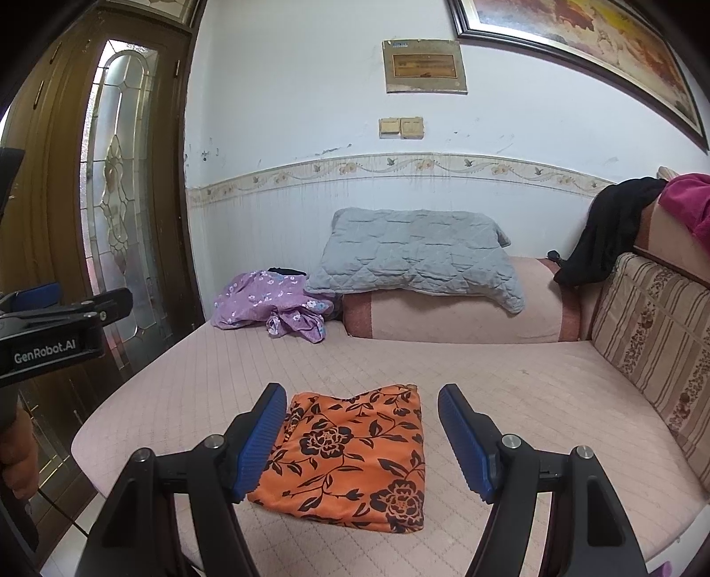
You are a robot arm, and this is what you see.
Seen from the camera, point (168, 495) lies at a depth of 6.1 cm.
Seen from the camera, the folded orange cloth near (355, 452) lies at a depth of 36.0 cm.
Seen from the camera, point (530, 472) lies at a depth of 6.1 cm.
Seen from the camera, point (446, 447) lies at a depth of 41.8 cm.
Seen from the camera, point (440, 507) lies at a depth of 30.5 cm.
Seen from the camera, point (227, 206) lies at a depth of 116.3 cm.
